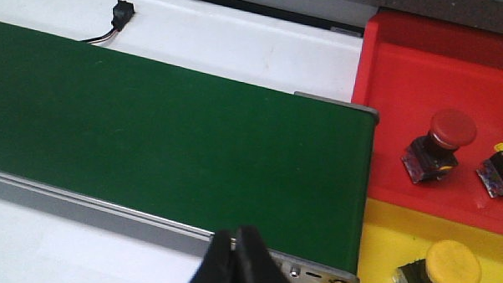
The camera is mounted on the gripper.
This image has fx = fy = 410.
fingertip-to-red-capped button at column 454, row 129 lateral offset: 18.2 centimeters right
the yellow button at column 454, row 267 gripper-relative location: 15.0 centimeters right, 10.8 centimeters down, 14.6 centimeters forward
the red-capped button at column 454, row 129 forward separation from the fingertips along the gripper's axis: 23.8 centimeters
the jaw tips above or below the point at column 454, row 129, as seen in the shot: below
